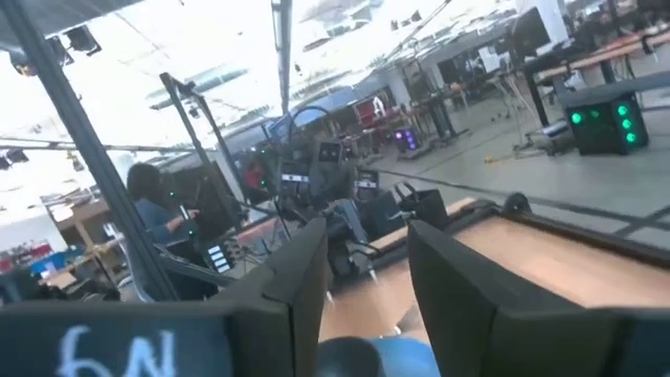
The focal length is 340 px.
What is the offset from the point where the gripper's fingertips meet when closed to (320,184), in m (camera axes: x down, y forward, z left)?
(-0.025, 0.495, 0.033)

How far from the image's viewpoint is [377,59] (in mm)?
4407

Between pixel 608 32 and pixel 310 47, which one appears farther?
pixel 310 47

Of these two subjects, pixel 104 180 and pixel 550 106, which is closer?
pixel 104 180

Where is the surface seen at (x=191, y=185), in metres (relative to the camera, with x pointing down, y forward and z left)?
(-0.017, 2.414, 1.014)

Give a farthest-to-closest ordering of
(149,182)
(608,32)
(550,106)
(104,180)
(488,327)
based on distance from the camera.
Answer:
(550,106) > (608,32) > (149,182) > (104,180) > (488,327)

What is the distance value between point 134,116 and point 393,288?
3.960 metres

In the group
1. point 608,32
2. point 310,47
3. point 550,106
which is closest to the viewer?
point 608,32

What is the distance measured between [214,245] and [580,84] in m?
3.663

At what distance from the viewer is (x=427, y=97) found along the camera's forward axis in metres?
4.531

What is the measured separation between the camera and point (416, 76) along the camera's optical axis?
448.1cm

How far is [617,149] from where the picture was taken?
2898 mm

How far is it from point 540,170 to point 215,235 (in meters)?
3.045

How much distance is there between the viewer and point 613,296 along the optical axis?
0.416 meters

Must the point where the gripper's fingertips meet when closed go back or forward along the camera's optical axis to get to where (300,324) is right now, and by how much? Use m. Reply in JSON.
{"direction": "back", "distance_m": 0.029}

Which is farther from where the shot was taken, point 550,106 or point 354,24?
point 354,24

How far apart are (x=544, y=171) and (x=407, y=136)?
5.832 feet

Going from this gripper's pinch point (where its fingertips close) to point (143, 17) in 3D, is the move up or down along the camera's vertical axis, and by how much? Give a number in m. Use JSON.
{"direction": "up", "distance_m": 1.473}

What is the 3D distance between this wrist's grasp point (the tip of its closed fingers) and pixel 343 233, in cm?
65.0

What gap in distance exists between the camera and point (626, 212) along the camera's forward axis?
202.8cm

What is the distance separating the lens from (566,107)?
318.8cm

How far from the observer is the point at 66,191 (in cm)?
378.3

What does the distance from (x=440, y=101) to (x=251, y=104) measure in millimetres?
2457

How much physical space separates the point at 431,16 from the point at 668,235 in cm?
359.3

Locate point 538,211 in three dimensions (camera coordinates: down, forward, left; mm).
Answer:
(170, 2529, -1531)

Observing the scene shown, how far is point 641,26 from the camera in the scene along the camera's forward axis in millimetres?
2933

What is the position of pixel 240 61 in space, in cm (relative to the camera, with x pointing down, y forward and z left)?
(-149.6, 399.9, 110.2)
